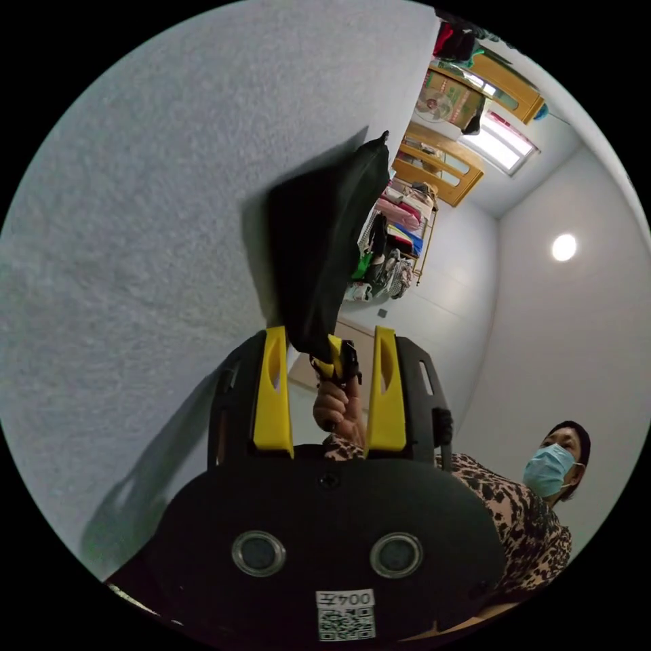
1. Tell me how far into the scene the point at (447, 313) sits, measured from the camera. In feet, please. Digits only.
8.6
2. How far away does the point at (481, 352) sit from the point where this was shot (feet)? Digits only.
8.3
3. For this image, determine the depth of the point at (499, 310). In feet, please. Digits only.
8.0
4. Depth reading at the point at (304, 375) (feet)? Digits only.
8.7
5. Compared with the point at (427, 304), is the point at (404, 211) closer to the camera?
yes
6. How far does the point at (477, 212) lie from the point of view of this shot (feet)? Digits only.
8.7
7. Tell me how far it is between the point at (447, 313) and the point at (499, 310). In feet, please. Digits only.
3.5
